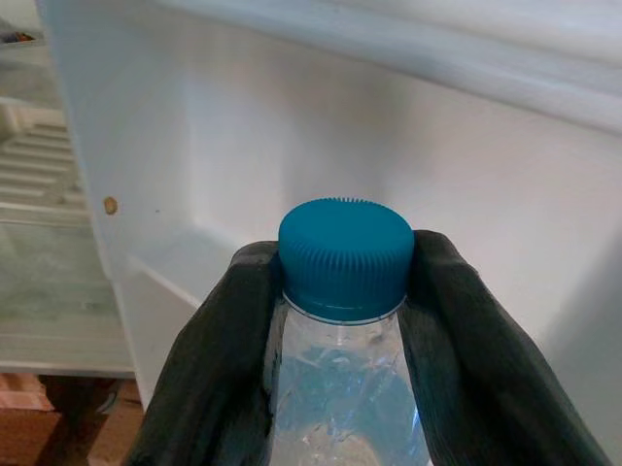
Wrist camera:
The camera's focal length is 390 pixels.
Does the gap between the lens and the spot at pixel (473, 307) exceed 94 mm? Answer yes or no.
No.
How far is the blue cap at pixel (343, 257) located from the spot at pixel (412, 310)?
20 mm.
I'm trying to tell which is farther from the camera, the spot at pixel (385, 155) or the spot at pixel (310, 215).
The spot at pixel (385, 155).
Guess how far the blue cap at pixel (343, 257) is from the lens.
74 mm.
I need the depth offset of the spot at pixel (178, 251) relative to the spot at pixel (338, 279), please.
231 mm.
Looking at this photo, what's the depth of the spot at pixel (285, 307)?
80 mm.
distance from camera to the spot at pixel (412, 310)?
82 mm.
